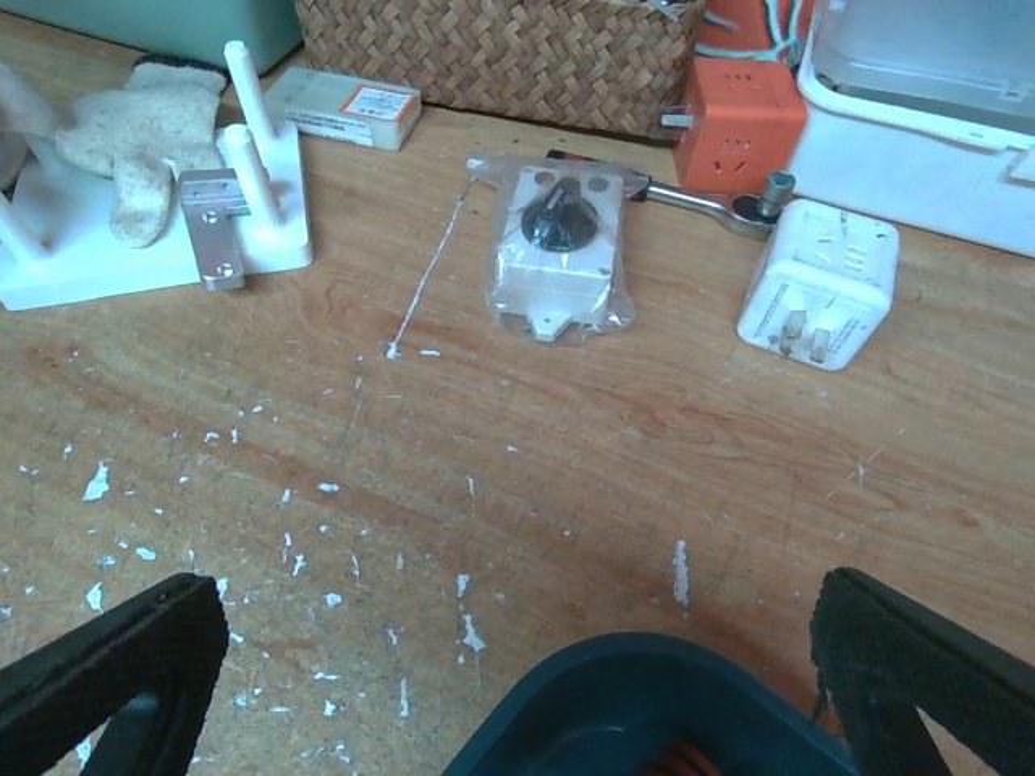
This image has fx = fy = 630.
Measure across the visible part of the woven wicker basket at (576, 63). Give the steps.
Real span ≈ 24.7 cm
Edges: (317, 67), (686, 67)
Span in the image = 686 - 317 = 369 px
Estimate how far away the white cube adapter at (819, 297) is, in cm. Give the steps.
Real span ≈ 7.6 cm
Edges: (800, 360), (846, 210)
Span in the image = √((846 - 800)² + (360 - 210)²) = 157 px
Distance = focal length · real span / span in the image = 630 · 7.6 / 157 = 30.5 cm
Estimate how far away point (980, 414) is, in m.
0.312
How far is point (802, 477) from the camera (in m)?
0.288
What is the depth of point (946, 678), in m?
0.066
